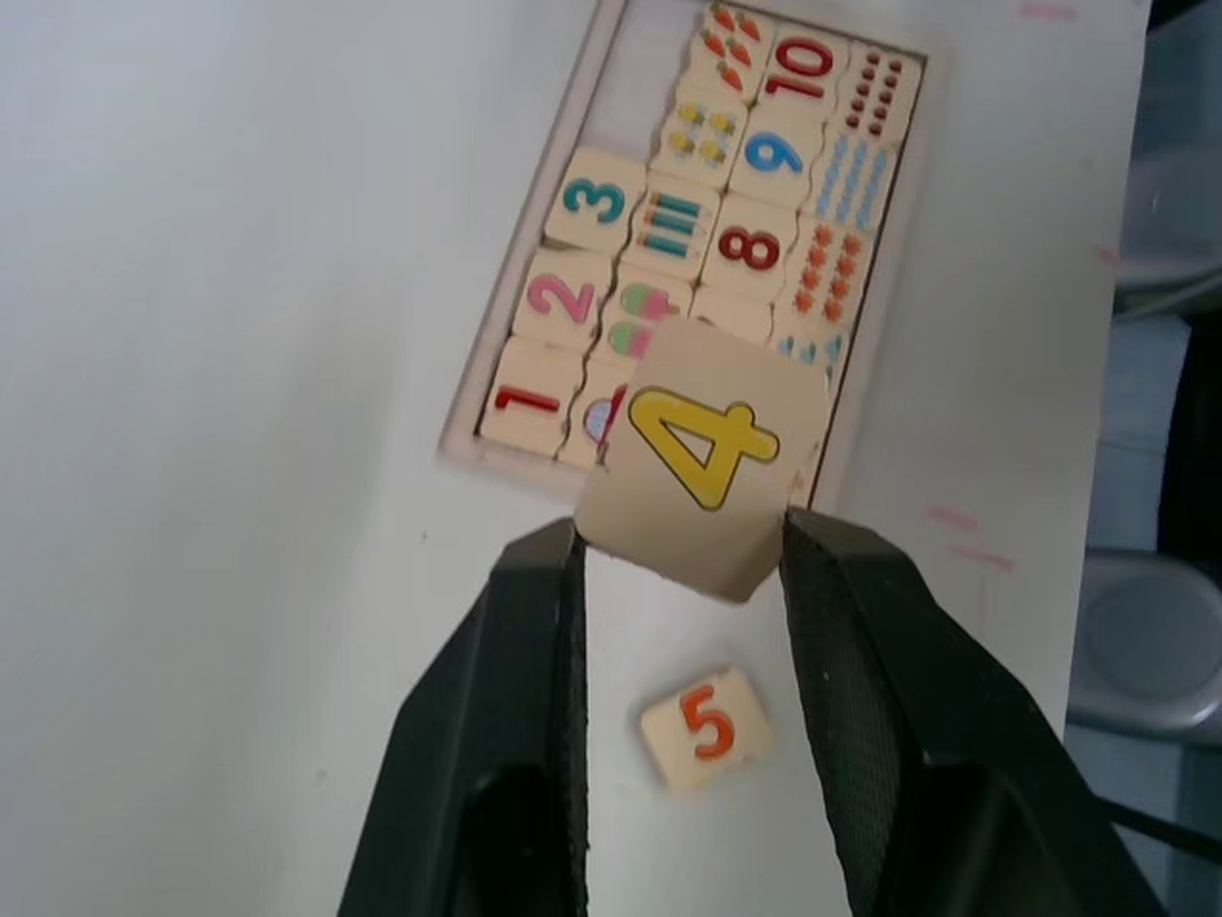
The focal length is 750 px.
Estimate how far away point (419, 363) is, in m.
0.253
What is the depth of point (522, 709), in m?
0.062
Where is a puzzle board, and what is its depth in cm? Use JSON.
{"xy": [728, 180], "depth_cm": 26.0}
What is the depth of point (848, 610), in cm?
7.5
